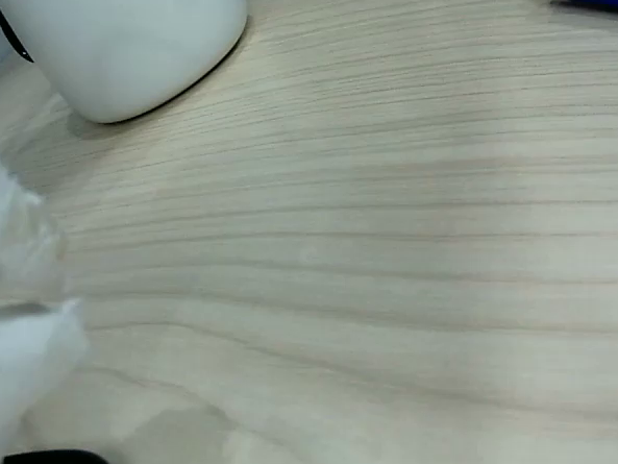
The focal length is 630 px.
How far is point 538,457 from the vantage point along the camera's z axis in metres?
0.07

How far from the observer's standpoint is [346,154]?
139mm

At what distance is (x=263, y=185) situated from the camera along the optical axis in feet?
0.48

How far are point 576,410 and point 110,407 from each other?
8.8 centimetres

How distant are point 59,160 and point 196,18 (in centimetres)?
8.1

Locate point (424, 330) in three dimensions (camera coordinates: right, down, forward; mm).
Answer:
(18, 16, 97)

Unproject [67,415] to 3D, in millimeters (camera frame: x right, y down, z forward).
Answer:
(-54, 39, 120)

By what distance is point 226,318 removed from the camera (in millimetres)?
119

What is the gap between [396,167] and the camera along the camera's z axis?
12.8cm

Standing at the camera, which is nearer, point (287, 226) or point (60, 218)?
point (287, 226)

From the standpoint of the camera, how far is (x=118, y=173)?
7.29 inches

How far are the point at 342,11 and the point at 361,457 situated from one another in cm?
15.6

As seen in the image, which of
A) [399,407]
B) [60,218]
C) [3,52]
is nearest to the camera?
[399,407]

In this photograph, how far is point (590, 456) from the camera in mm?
70

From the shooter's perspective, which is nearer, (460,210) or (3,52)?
(460,210)

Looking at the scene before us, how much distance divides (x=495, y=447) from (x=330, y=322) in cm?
3.9

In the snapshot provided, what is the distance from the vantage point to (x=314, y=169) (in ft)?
0.46

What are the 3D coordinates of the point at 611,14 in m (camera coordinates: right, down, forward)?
(0.080, -0.060, 0.137)

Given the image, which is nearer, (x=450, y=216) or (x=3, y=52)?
(x=450, y=216)

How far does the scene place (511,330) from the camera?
90 millimetres

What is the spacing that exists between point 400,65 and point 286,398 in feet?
0.32

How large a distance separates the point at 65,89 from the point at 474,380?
0.563ft

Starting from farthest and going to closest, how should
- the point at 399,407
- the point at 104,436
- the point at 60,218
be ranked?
the point at 60,218 → the point at 104,436 → the point at 399,407
